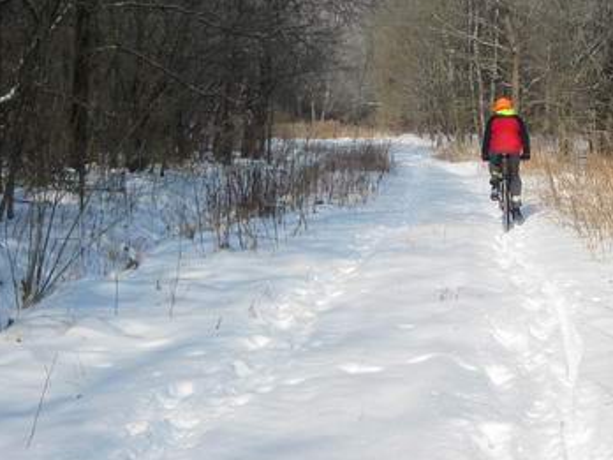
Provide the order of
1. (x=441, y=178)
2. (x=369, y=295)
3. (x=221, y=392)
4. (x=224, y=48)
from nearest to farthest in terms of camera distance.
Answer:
1. (x=221, y=392)
2. (x=369, y=295)
3. (x=224, y=48)
4. (x=441, y=178)

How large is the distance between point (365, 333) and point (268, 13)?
1095 centimetres

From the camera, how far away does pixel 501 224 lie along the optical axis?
10.9 meters

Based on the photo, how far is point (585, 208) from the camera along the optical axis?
30.1ft

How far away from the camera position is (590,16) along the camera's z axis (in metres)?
24.3

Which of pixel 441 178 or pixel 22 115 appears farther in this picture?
pixel 441 178

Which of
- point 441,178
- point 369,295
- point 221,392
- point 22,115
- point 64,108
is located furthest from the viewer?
point 441,178

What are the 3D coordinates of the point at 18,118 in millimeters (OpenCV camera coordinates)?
(-3119, -1254, 8447)

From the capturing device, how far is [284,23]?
1549cm

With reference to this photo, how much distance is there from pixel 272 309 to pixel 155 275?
1.53m

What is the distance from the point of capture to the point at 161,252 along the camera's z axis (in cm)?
852

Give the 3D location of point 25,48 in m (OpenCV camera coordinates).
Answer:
(-3.62, -2.40, 9.91)

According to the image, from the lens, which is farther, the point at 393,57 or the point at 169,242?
the point at 393,57

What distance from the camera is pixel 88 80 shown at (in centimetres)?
1243

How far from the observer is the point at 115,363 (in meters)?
4.80

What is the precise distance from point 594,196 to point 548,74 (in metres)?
17.2

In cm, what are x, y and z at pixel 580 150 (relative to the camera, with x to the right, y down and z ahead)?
(501, -144, 1303)

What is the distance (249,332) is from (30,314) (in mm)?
1682

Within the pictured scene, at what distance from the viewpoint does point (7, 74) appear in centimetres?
1098

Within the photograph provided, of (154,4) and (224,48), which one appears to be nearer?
(154,4)

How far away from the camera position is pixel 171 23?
14.6m

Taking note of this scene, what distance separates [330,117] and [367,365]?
155 feet

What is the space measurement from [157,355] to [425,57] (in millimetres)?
34731
